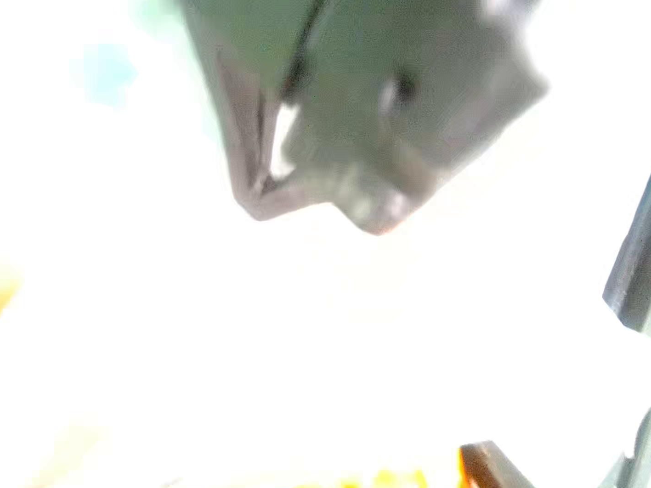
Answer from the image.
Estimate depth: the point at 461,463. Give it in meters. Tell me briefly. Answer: The range from the camera to the point at 461,463 is 0.075 meters.
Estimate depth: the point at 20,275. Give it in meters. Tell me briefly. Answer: The range from the camera to the point at 20,275 is 0.109 meters.
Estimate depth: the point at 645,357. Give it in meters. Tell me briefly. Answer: The range from the camera to the point at 645,357 is 0.146 meters.
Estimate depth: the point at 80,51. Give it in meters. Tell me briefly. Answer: The range from the camera to the point at 80,51 is 0.119 meters.
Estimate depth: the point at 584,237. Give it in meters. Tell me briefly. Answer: The range from the camera to the point at 584,237 is 0.153 meters.
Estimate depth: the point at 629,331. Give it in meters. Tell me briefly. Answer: The range from the camera to the point at 629,331 is 0.147 meters.
